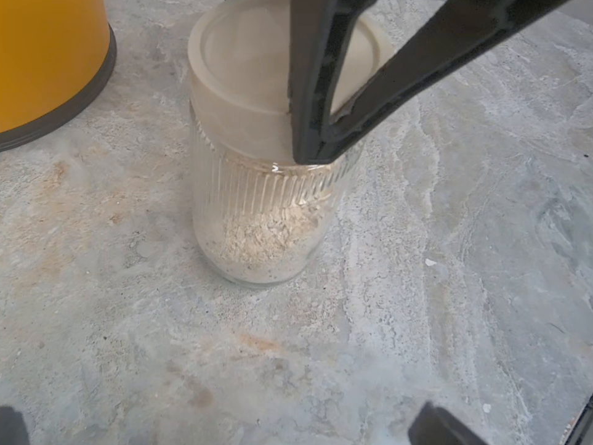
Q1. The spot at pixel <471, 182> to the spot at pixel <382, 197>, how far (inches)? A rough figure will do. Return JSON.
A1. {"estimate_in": 3}

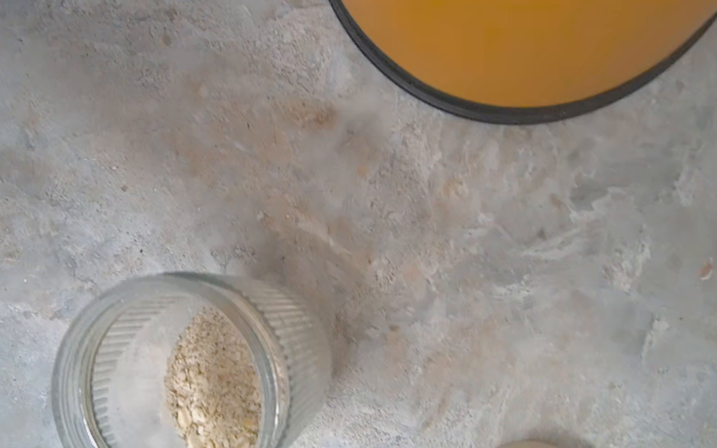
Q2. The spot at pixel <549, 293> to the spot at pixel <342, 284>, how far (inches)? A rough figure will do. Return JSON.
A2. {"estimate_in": 5}

